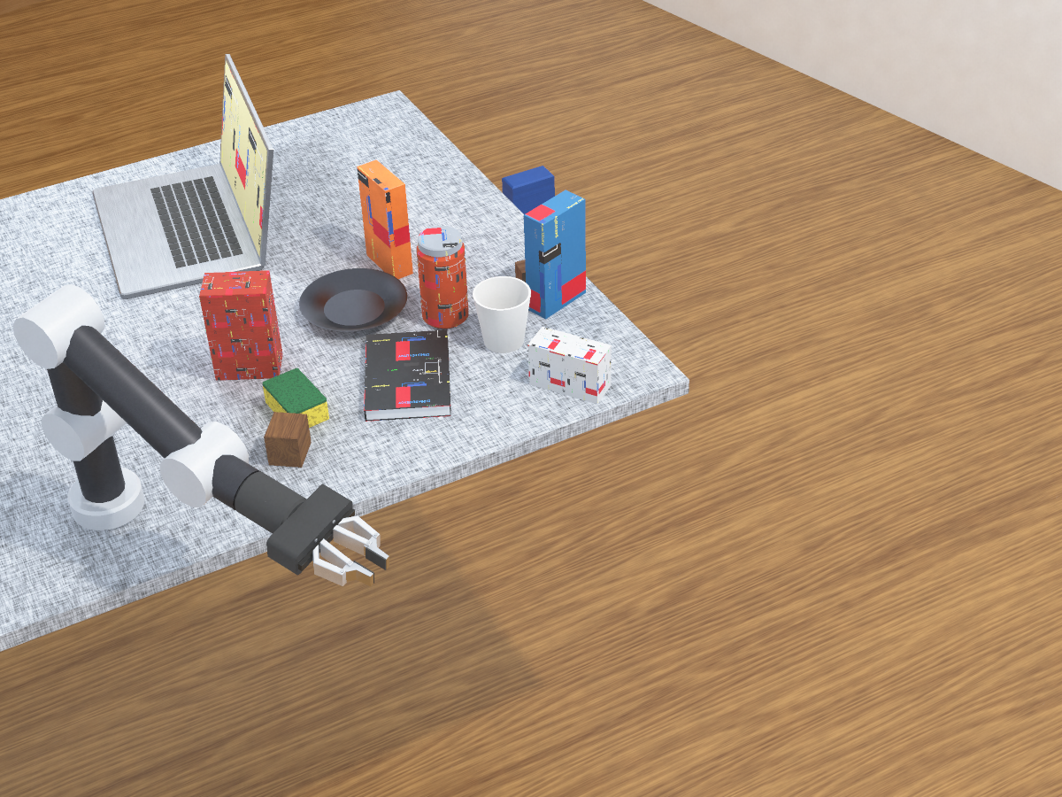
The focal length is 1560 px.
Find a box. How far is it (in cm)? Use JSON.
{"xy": [385, 219], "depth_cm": 246.8}
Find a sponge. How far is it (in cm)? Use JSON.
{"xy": [296, 396], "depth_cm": 225.0}
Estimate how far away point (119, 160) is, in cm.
468.5
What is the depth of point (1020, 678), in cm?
306.1
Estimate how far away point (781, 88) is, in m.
4.919
